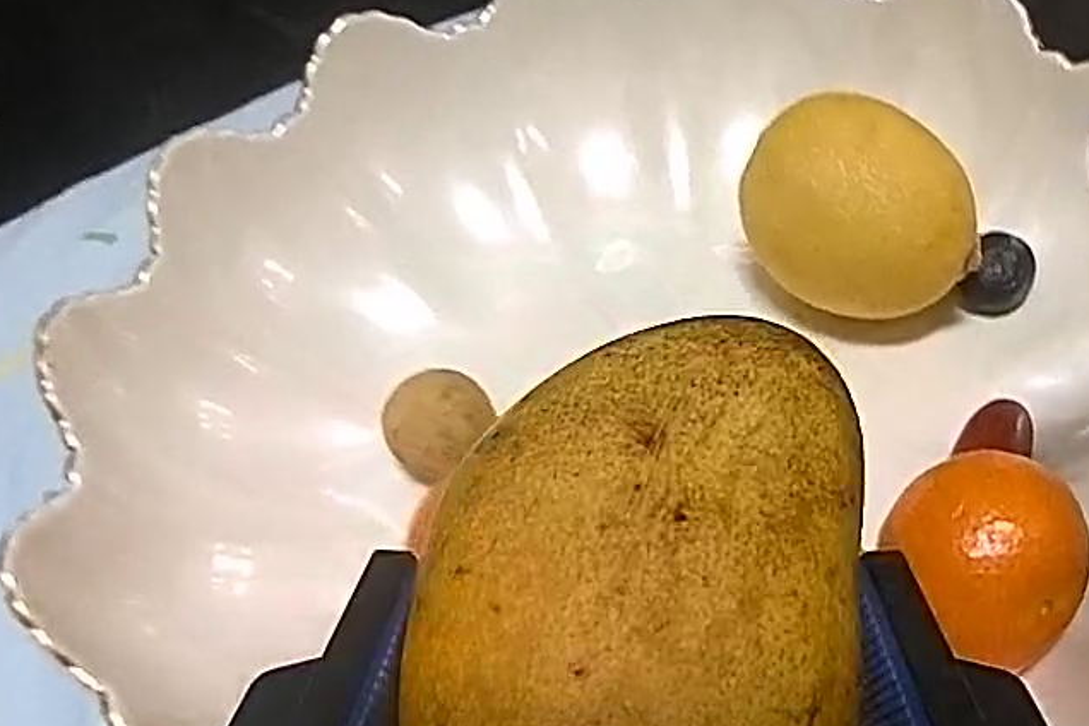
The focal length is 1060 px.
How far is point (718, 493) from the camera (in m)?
0.103
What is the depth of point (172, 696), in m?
0.173
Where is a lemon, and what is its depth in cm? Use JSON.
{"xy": [862, 220], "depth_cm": 24.0}
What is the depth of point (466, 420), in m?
0.237
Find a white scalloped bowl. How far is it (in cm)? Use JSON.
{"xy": [499, 197], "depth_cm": 29.2}
